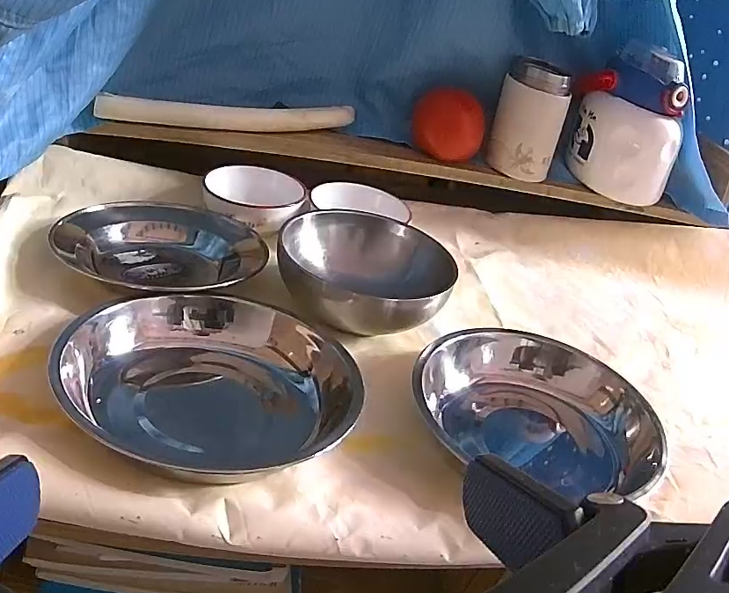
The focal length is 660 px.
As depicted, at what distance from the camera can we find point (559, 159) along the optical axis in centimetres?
67.1

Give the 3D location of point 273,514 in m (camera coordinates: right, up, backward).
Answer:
(-0.039, -0.099, -0.286)

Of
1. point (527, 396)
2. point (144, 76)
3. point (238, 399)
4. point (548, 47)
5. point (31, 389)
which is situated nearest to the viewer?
point (31, 389)

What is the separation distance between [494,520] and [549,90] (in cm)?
53.2

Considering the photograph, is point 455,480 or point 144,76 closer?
point 455,480

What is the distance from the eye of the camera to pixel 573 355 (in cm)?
42.2

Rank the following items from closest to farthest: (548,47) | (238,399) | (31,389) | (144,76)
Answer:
(31,389) → (238,399) → (144,76) → (548,47)

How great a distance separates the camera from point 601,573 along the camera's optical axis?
0.261 feet

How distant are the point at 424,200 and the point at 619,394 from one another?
0.308 metres

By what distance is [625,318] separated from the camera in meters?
0.571

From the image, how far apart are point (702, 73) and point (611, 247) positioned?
0.905 feet

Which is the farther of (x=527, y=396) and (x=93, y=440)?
(x=527, y=396)

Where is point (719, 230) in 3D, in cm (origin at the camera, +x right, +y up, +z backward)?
(40.7, 7.3, -66.8)

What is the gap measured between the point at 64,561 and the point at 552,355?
335 mm

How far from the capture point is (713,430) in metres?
0.448

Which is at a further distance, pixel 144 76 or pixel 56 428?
pixel 144 76

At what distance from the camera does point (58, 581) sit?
351mm

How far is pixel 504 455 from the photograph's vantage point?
1.223ft

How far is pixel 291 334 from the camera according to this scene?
0.384m

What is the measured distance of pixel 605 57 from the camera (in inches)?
24.59

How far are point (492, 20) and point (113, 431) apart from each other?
49.3cm

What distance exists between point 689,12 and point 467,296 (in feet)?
1.529

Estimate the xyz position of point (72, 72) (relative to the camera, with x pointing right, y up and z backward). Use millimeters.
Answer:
(-225, 179, -462)
